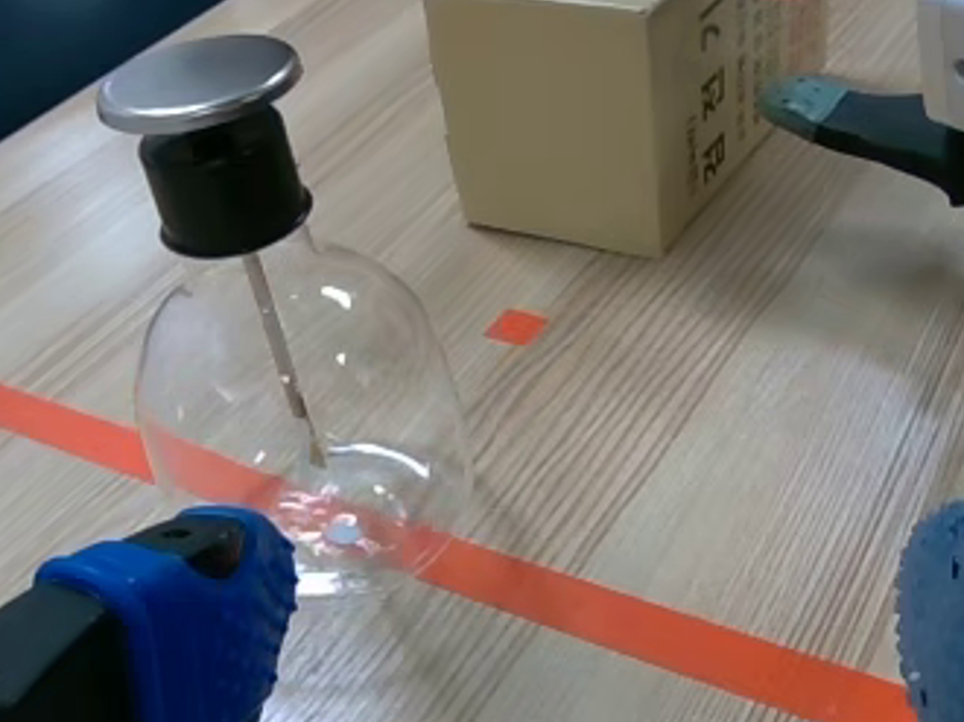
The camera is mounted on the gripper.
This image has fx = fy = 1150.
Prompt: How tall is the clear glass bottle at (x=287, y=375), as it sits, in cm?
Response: 15.3 cm

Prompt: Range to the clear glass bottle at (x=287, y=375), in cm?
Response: 30.5 cm

